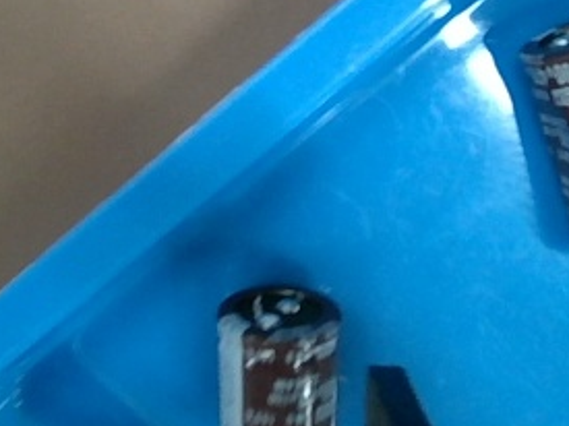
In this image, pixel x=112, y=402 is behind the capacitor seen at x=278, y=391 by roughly 0.03 m.
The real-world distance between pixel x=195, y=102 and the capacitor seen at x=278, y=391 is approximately 0.07 m.
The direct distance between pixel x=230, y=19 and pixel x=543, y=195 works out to 0.09 m.
